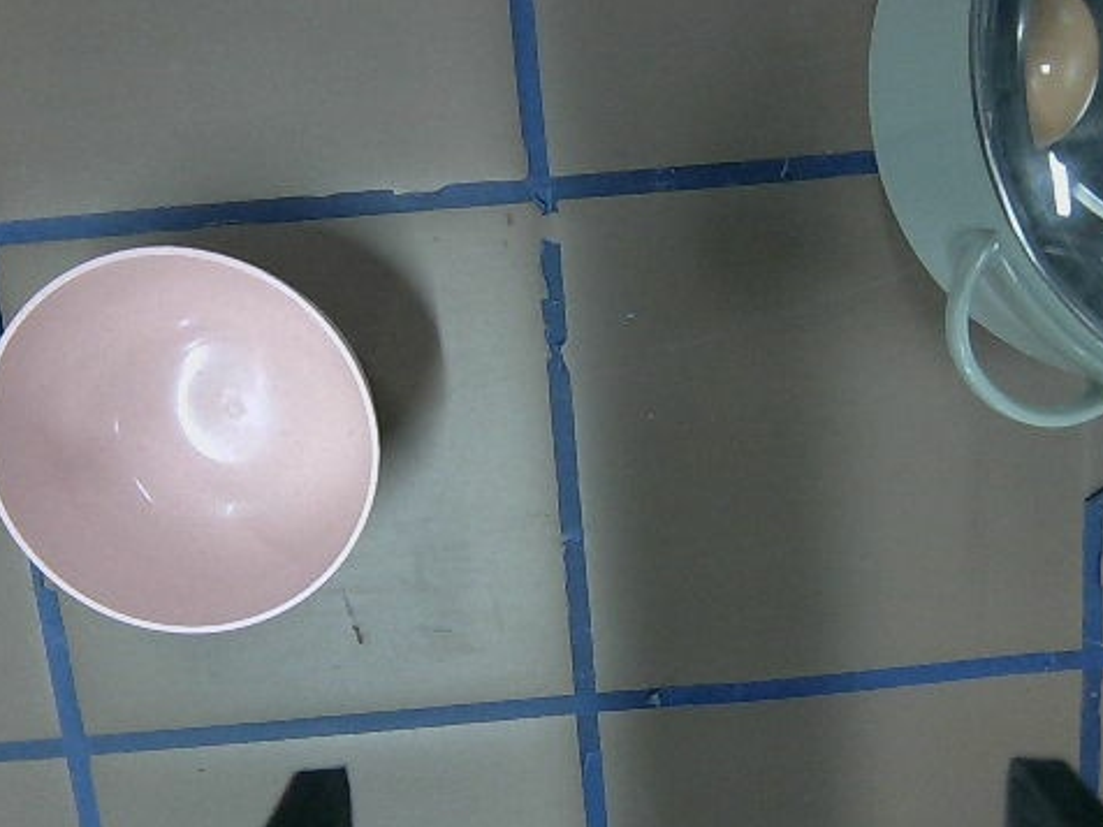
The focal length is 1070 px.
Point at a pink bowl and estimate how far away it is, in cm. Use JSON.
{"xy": [181, 450], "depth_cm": 46.4}
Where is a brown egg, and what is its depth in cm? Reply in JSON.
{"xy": [1062, 45], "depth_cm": 38.7}
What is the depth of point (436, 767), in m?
0.508
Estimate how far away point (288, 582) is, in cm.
42.5
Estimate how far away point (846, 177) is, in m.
0.456
